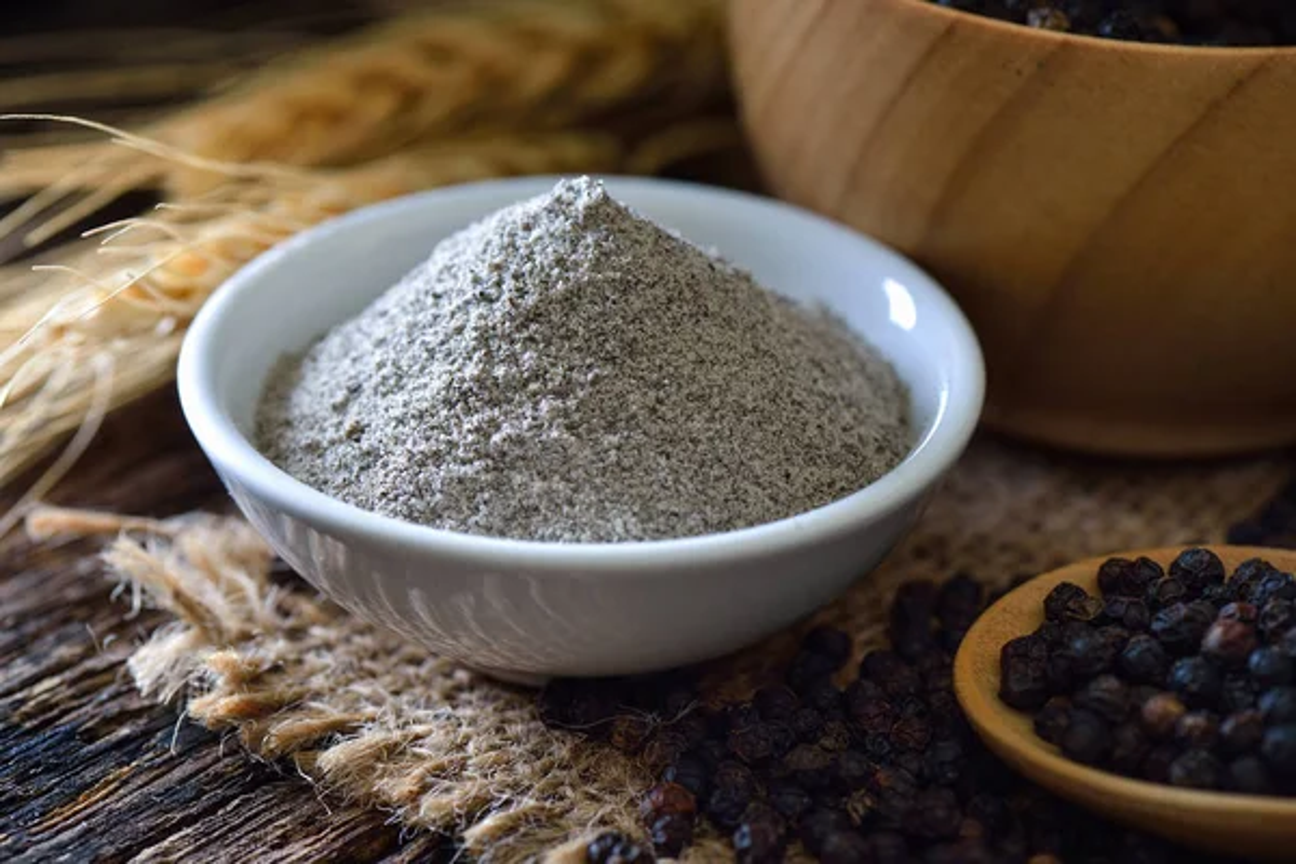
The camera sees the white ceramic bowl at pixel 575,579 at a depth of 23.4cm.
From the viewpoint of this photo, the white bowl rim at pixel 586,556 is 23.3cm away.
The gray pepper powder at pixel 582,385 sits 25.4cm from the camera.
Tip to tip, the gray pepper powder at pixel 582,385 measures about 7.5cm.
